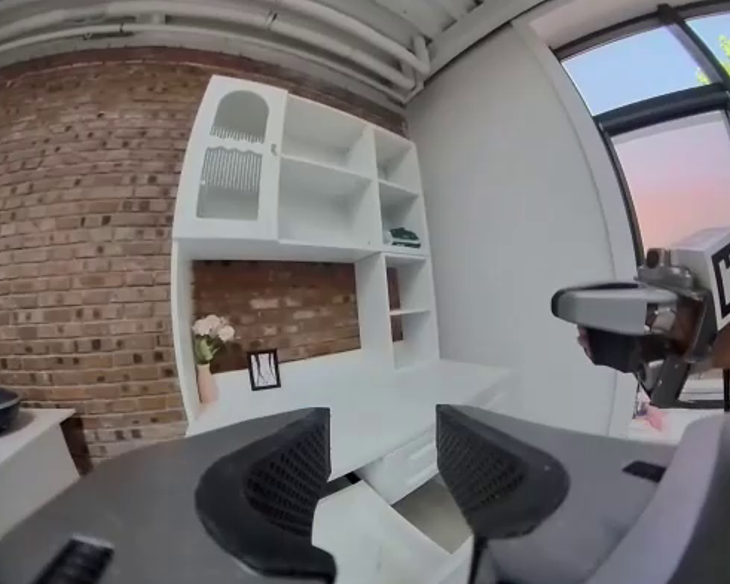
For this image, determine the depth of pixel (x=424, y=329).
Approximately 1.117 metres.

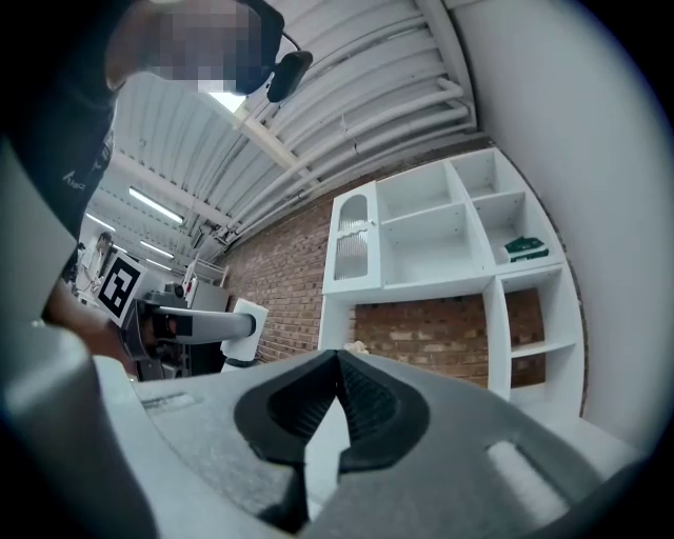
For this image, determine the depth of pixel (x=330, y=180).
Approximately 1.628 metres.

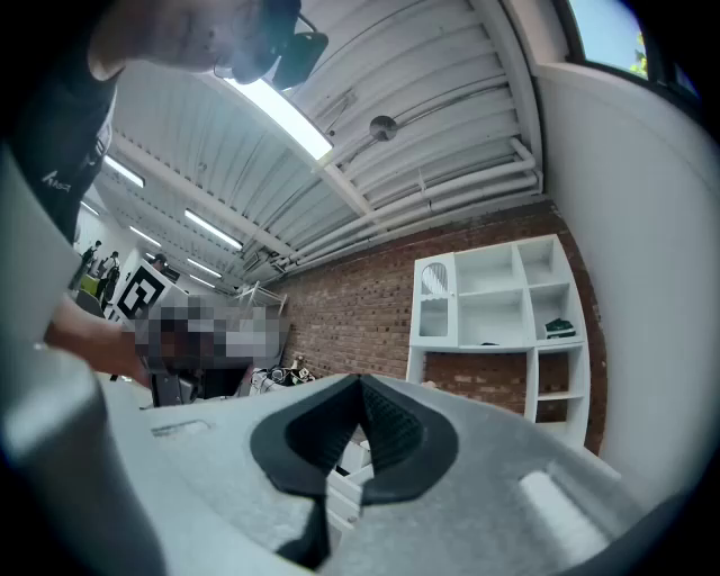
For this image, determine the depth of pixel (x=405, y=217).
Approximately 1.747 metres.

